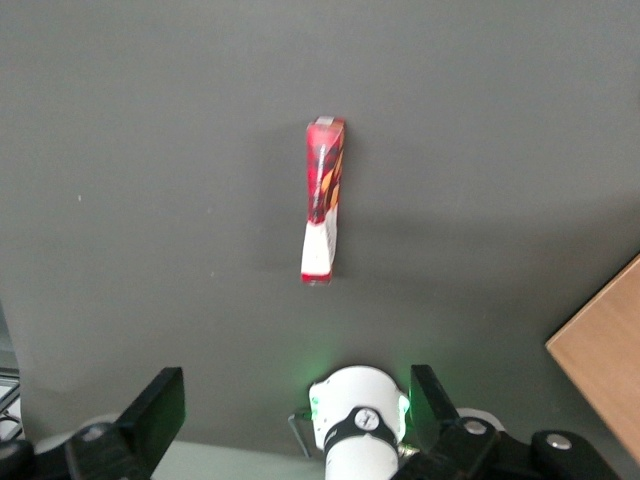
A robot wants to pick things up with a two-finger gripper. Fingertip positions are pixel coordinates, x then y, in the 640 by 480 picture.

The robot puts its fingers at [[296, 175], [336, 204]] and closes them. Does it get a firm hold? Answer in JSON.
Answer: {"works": true}

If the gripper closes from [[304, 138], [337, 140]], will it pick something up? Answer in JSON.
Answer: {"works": false, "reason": "off_balance"}

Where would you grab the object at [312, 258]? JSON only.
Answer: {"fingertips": [[302, 204], [333, 206]]}

